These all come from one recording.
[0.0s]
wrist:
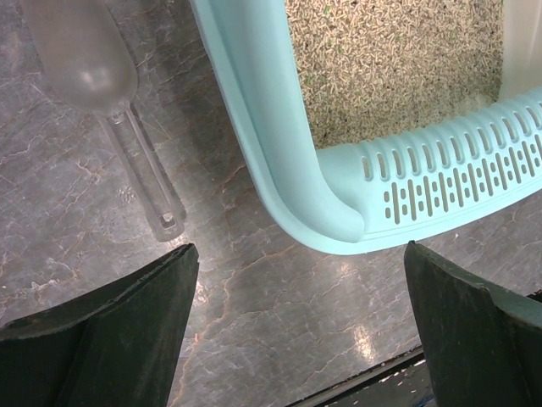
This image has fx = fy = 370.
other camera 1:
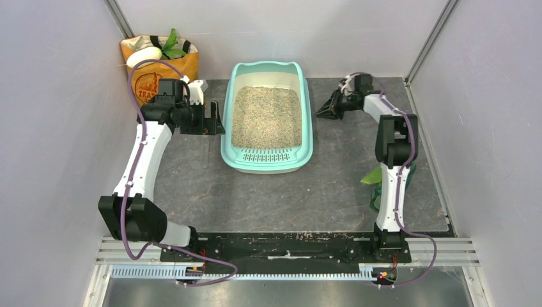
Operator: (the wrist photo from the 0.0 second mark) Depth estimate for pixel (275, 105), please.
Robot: 21.9 centimeters.
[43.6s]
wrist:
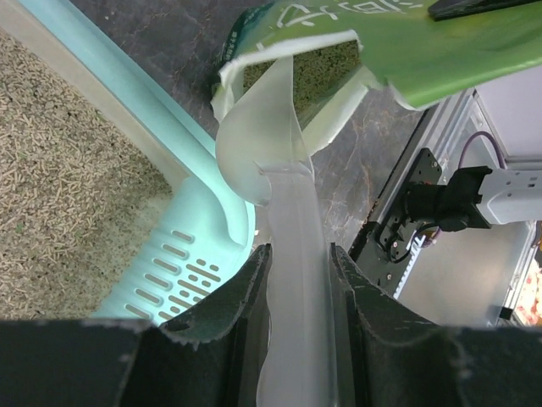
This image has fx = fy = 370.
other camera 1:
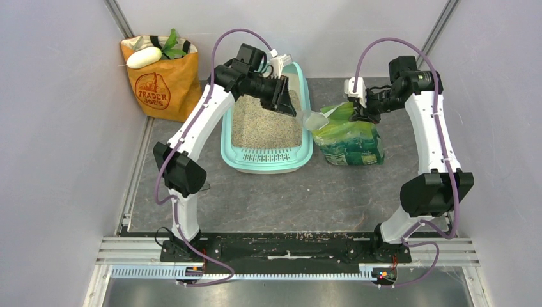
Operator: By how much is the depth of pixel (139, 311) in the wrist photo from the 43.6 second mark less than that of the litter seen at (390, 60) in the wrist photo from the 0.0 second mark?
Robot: 5.9 centimeters.
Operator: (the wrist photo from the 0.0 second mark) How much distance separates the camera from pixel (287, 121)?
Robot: 22.1 centimeters.
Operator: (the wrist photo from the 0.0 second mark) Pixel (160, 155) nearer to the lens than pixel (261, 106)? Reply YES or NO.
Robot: NO.
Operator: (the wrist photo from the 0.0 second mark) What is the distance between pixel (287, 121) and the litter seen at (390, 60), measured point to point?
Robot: 18.6 centimeters.
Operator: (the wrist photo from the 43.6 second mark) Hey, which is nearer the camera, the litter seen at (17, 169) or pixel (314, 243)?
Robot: Pixel (314, 243).
